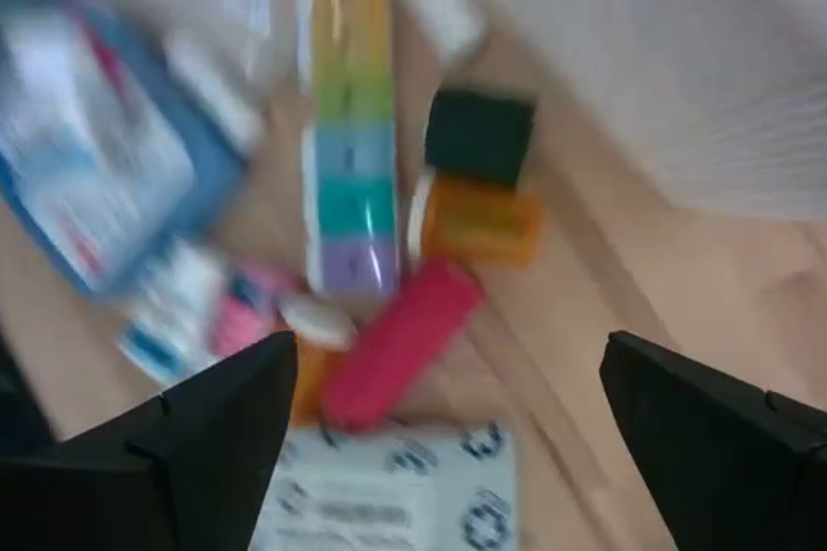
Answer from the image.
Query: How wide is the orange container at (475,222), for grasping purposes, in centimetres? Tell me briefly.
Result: Roughly 4.5 cm.
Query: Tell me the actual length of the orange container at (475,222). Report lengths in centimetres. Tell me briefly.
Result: It's about 7.8 cm long.
